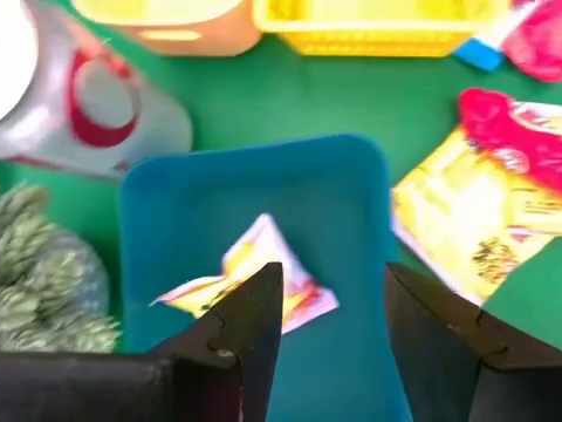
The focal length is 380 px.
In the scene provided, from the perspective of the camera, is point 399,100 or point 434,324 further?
point 399,100

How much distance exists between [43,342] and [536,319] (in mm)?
242

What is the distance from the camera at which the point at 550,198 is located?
0.631 feet

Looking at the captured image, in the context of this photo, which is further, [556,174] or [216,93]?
[216,93]

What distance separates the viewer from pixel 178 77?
0.25 m

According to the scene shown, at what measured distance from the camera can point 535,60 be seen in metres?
0.20

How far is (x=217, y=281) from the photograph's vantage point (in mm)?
188

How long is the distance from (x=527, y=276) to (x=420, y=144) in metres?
0.09

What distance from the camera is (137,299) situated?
18.2 centimetres

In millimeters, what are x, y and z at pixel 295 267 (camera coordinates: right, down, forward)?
(8, 30, 201)

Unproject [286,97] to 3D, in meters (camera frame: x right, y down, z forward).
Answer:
(0.003, -0.070, 0.237)

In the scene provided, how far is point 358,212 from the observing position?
222 millimetres

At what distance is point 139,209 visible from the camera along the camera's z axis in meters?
0.19

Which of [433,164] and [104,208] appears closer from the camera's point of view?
[433,164]

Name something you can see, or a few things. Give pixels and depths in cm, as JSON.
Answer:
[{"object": "blue bin", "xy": [259, 199], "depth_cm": 23.3}, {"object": "silver can", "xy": [26, 82], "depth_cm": 13.0}]

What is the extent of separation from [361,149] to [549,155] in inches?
3.77

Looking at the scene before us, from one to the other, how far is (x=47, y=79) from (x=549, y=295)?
0.838 feet

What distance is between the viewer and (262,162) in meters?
0.19
